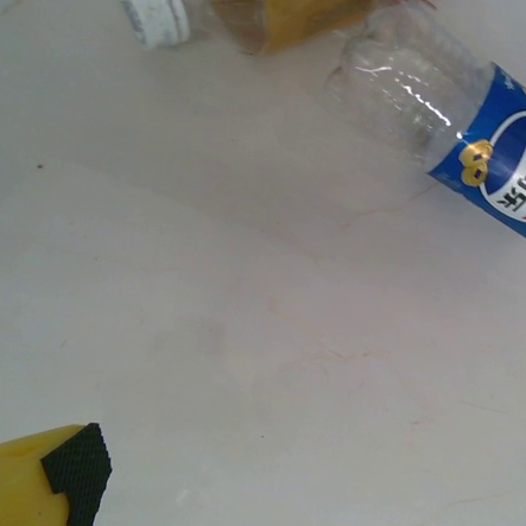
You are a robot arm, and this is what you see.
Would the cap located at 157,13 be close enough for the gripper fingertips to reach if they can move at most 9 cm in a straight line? Nope
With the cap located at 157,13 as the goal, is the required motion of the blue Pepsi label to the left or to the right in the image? Left
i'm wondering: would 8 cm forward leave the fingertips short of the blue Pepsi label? Yep
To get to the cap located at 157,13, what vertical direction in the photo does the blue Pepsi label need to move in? Up
